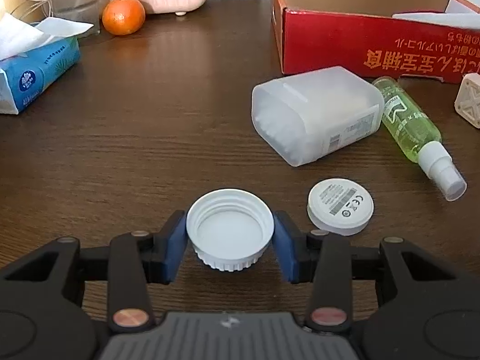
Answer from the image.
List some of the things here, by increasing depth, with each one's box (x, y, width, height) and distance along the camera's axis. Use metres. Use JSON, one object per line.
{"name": "green spray bottle", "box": [373, 77, 94, 124], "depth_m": 0.215}
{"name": "translucent plastic container", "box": [252, 67, 132, 100], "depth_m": 0.216}

